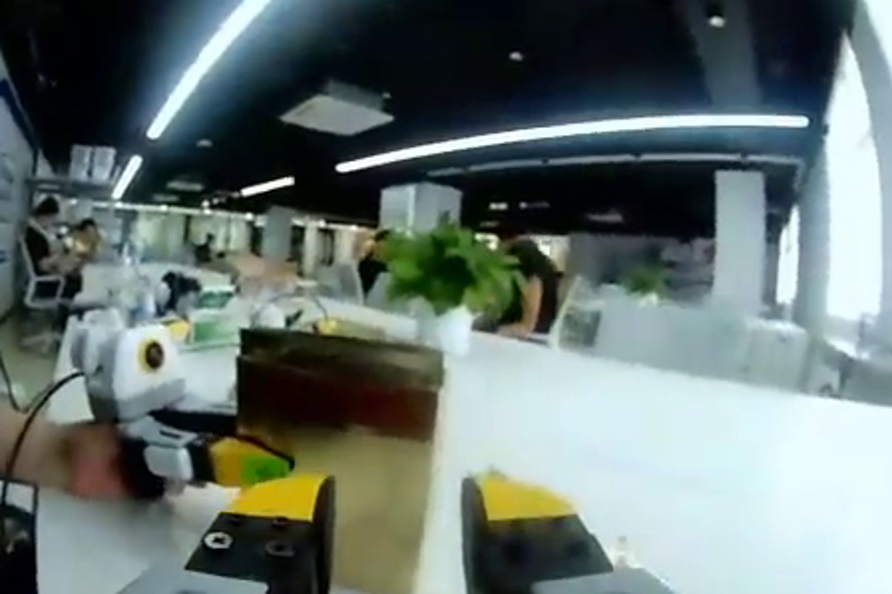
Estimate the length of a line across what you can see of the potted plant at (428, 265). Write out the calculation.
True size: about 28.5 cm
Endpoints: (393, 233), (480, 312)
Apparent size = sqrt((480 - 393)^2 + (312 - 233)^2) = 118 px
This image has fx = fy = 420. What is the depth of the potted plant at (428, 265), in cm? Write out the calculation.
Depth = focal length * true size / apparent size = 420 * 28.5 / 118 = 101.4 cm
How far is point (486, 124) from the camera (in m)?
4.177
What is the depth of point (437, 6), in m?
2.491
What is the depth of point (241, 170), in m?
5.391
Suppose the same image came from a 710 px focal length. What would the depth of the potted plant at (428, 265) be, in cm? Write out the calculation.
Depth = focal length * true size / apparent size = 710 * 28.5 / 118 = 171.5 cm
